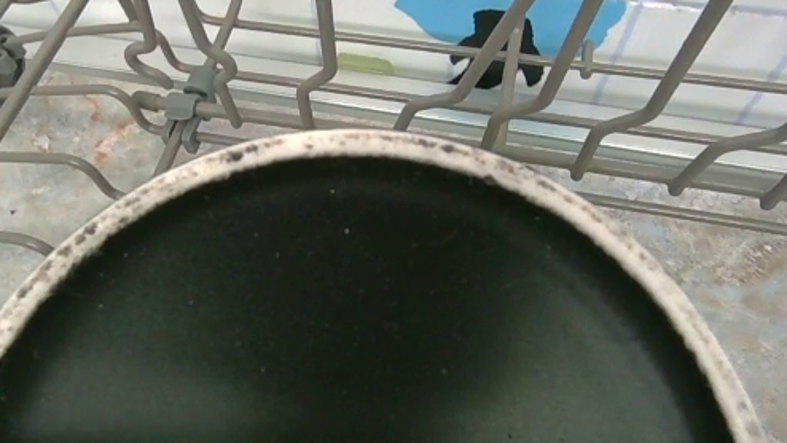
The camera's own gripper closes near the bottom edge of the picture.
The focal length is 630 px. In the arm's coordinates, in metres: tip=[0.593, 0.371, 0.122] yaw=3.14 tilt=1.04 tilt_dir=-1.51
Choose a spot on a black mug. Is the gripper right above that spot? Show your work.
Black mug: at (359, 360)
Going straight down, the gripper lands at: (347, 431)
Offset right in the picture ≈ 0.005 m
Offset up in the picture ≈ -0.001 m
Picture right, in the arm's axes = (cos(yaw), sin(yaw)) = (cos(3.14), sin(3.14)) = (-1.000, 0.002)
Picture up, in the arm's axes = (-sin(yaw), cos(yaw)) = (-0.002, -1.000)
Move = offset right × picture right + offset up × picture up = 0.005 × (-1.000, 0.002) + (-0.001) × (-0.002, -1.000) = (-0.005, 0.001) m
Target = tip + move = (0.593, 0.371) + (-0.005, 0.001) = (0.588, 0.372) m
Length of the move = √((-0.005)² + 0.001²) = 0.005 m
Lined up (within 0.02 m)? 0.005 < 0.02, so yes
